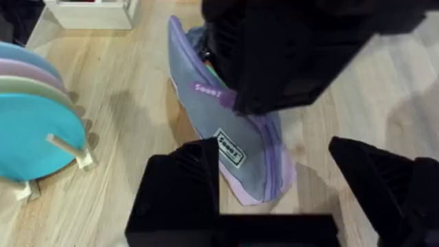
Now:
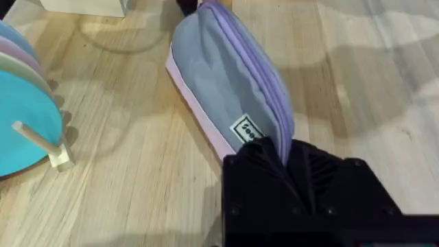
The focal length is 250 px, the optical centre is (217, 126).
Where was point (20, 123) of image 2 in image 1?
[51, 135]
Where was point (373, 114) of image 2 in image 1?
[365, 107]
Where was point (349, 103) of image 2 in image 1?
[342, 97]
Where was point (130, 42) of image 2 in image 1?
[138, 53]
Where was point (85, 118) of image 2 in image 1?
[103, 124]
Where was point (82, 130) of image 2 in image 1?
[102, 135]
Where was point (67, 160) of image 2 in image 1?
[91, 161]
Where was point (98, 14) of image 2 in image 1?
[108, 28]
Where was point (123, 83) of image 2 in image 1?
[134, 91]
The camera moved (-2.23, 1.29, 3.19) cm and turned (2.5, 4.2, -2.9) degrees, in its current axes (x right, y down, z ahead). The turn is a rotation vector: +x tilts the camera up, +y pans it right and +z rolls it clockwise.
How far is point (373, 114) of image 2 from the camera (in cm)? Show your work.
In image 1: (365, 107)
Lens distortion: small
With the camera's turn undone = (365, 107) rotated by (-2.5, -4.2, 2.9) degrees = (341, 125)
Disparity in x = 341 − 373 = -32 px
Pixels from centre = 341 − 217 = 124 px
Depth = (focal length × move right − pixels from centre × move ahead) ÷ disparity = (250 × (-2.23) − 124 × 3.19) ÷ (-32) = (-557.5 − 395.56) ÷ (-32) = -953.06 ÷ (-32) = 29.8 cm
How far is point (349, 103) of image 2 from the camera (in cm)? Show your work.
In image 1: (342, 97)
Lens distortion: small
With the camera's turn undone = (342, 97) rotated by (-2.5, -4.2, 2.9) degrees = (320, 114)
Disparity in x = 320 − 349 = -29 px
Pixels from centre = 320 − 217 = 103 px
Depth = (focal length × move right − pixels from centre × move ahead) ÷ disparity = (250 × (-2.23) − 103 × 3.19) ÷ (-29) = (-557.5 − 328.57) ÷ (-29) = -886.07 ÷ (-29) = 30.6 cm
